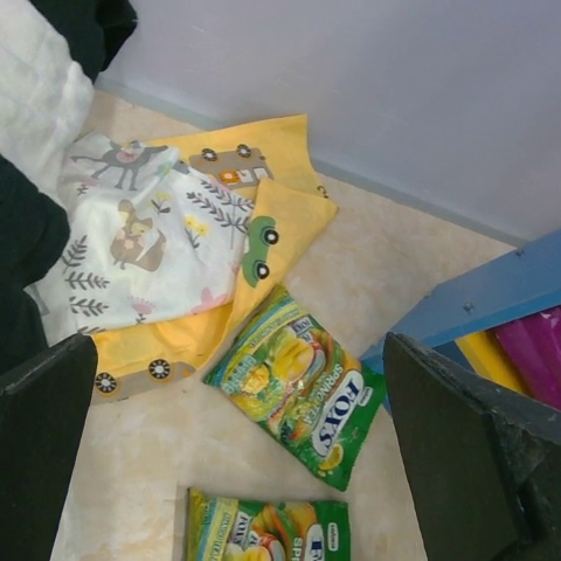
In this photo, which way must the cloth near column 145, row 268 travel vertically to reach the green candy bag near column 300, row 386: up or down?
Down
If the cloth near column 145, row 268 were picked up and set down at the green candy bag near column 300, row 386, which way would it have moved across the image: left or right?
Right
